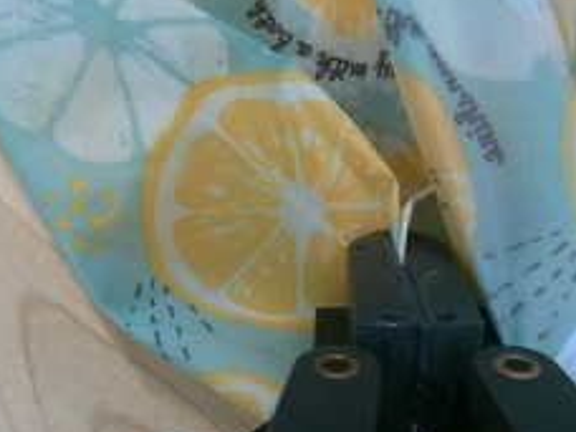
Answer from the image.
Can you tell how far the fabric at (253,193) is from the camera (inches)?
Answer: Roughly 4.0 inches.
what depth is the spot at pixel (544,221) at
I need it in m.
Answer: That's 0.084 meters.
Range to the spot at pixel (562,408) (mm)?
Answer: 58 millimeters.
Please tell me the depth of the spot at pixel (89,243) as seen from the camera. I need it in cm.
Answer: Its depth is about 9.9 centimeters.
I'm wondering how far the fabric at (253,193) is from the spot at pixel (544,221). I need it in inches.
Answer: I get 2.0 inches.
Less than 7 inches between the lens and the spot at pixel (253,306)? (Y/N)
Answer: Y.
